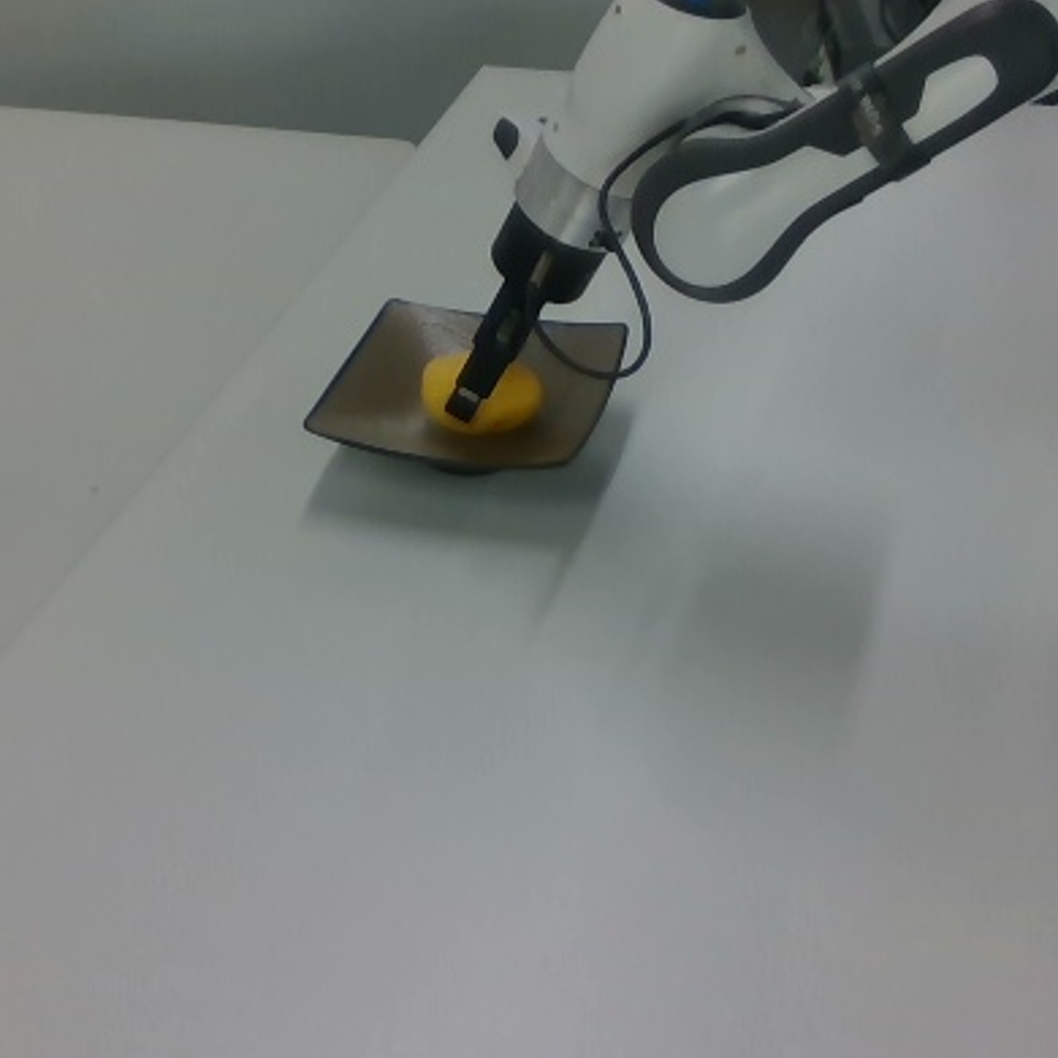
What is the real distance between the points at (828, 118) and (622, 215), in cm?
19.6
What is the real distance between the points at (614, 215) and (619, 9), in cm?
13.5
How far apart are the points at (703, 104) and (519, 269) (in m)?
0.173
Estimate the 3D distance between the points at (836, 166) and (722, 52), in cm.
12.8
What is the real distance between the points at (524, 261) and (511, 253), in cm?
1.2
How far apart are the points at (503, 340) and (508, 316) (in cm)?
2.4
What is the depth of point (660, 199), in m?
0.986
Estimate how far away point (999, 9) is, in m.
0.889
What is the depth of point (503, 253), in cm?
115.6
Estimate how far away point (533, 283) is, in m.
1.150
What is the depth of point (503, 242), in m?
1.156
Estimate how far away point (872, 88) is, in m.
0.920
